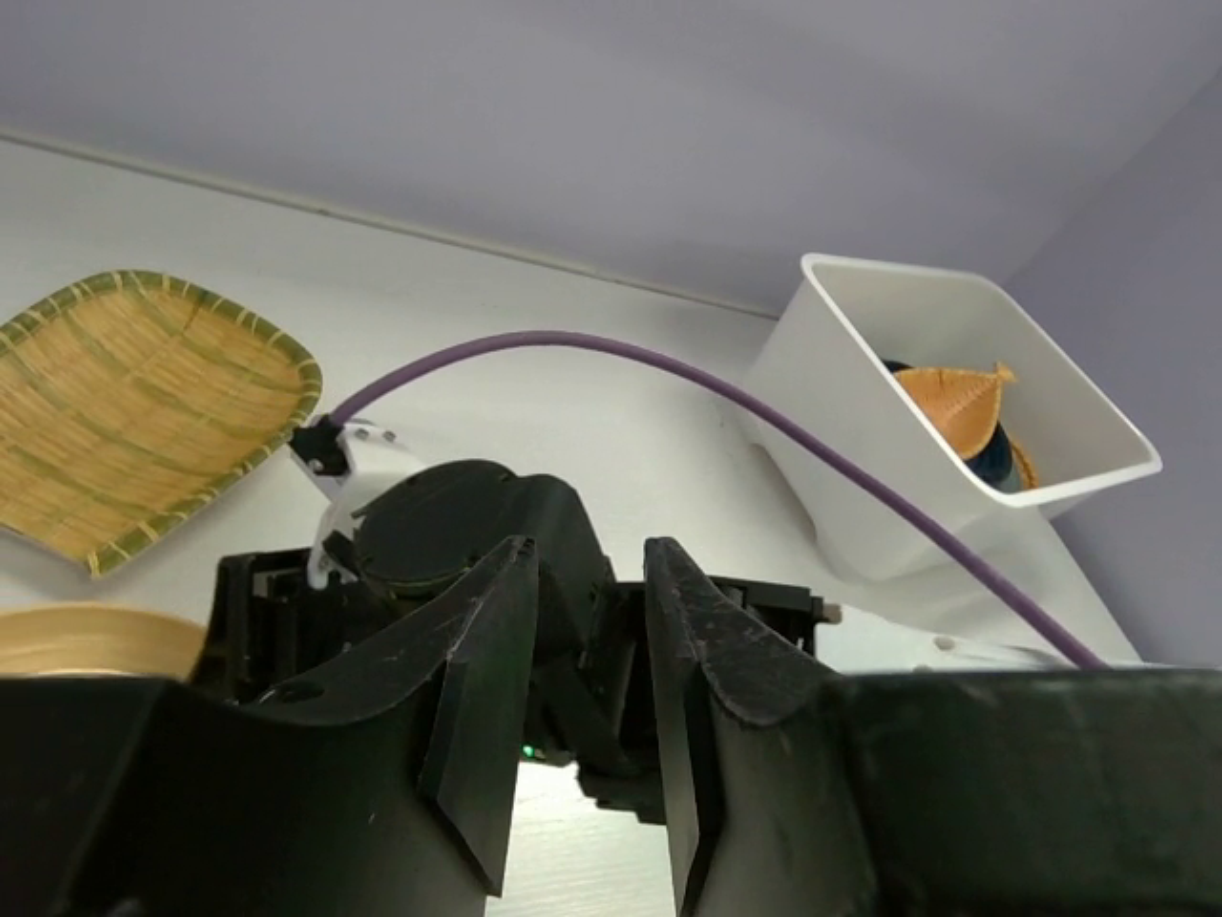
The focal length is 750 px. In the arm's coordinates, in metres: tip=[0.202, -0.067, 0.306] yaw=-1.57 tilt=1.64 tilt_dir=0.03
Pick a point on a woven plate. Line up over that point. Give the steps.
Woven plate: pixel (149, 390)
Spot straight below the gripper: (343, 902)
Offset right in the picture ≈ -0.185 m
Offset up in the picture ≈ 0.267 m
Picture right, in the arm's axes = (cos(yaw), sin(yaw)) = (cos(-1.57), sin(-1.57)) = (0.001, -1.000)
Picture up, in the arm's axes = (-sin(yaw), cos(yaw)) = (1.000, 0.001)
Move = offset right × picture right + offset up × picture up = -0.185 × (0.001, -1.000) + 0.267 × (1.000, 0.001) = (0.267, 0.185) m
New position = tip + move = (0.202, -0.067) + (0.267, 0.185) = (0.469, 0.118) m
Distance to move = √(0.267² + 0.185²) = 0.325 m
Lined up before moving (within 0.02 m)? 0.325 ≥ 0.02, so no
